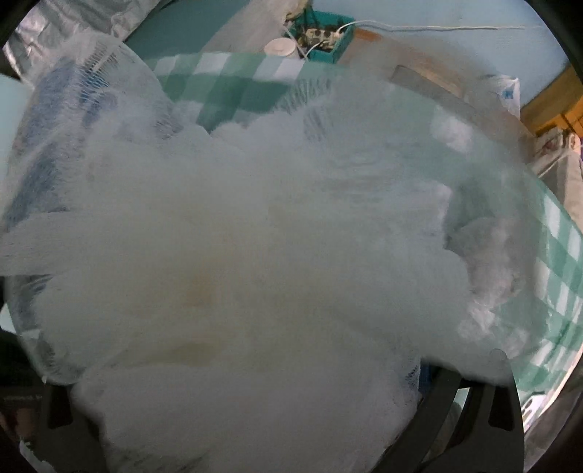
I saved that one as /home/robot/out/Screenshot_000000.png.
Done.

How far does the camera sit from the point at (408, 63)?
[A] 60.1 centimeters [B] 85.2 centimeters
B
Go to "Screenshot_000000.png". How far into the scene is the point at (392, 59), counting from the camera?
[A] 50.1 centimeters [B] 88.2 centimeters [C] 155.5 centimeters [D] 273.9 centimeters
B
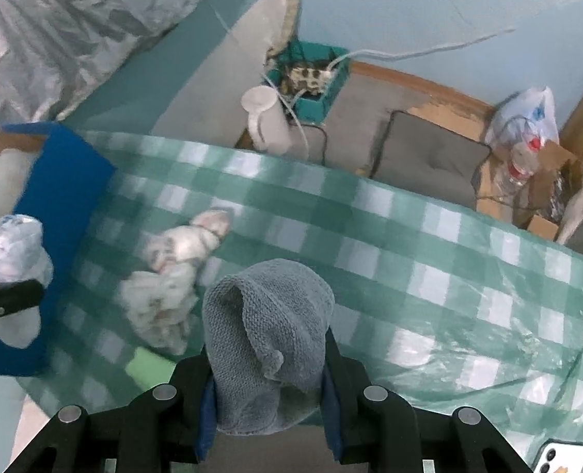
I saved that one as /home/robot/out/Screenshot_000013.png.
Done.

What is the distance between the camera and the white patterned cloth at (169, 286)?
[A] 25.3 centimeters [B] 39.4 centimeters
A
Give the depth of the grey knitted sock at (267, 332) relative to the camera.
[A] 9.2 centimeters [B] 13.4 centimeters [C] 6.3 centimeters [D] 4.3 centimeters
A
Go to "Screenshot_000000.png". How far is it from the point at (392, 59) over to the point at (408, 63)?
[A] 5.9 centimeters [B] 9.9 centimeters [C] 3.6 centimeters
B
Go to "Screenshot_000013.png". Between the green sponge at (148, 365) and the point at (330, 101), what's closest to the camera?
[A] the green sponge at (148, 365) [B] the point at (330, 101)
A
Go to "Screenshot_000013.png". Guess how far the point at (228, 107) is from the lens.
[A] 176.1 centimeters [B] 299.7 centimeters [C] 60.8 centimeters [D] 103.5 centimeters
D
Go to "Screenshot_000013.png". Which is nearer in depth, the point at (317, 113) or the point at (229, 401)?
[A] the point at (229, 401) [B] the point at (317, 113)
A
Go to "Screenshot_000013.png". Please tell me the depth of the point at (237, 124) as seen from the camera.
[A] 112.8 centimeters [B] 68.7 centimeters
A
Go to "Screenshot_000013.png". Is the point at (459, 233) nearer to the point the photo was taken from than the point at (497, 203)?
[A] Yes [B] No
A
